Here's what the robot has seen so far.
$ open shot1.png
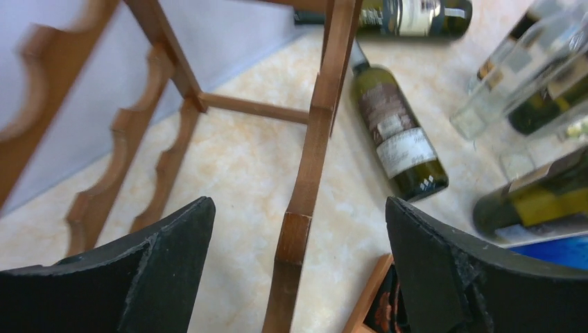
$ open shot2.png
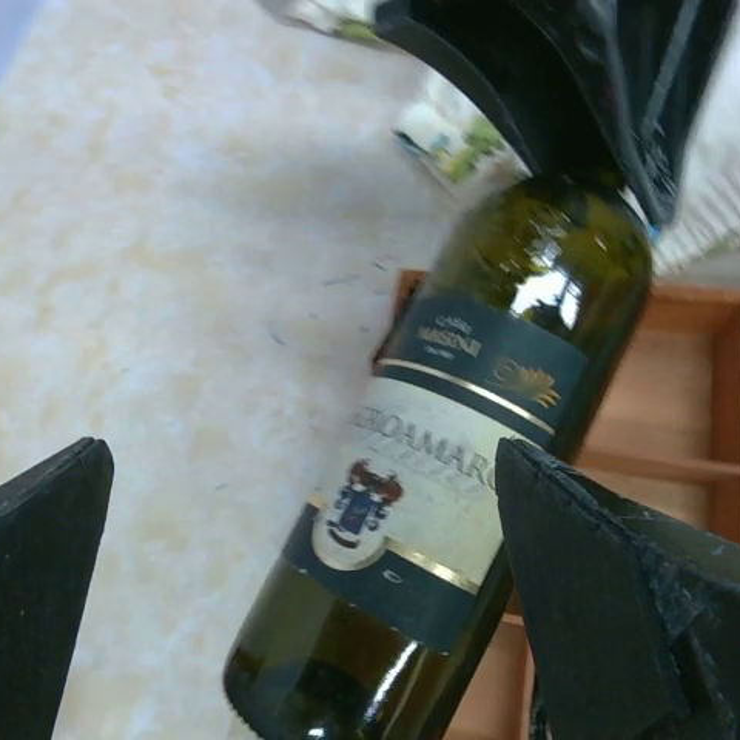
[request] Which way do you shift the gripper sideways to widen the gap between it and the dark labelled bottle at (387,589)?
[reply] Left
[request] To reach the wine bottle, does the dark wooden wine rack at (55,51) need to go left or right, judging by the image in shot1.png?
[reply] Right
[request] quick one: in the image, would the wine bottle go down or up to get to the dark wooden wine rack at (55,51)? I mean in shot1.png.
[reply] Up
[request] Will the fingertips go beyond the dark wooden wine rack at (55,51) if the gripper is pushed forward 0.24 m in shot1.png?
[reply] Yes
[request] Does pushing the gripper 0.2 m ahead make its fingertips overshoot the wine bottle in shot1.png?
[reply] Yes
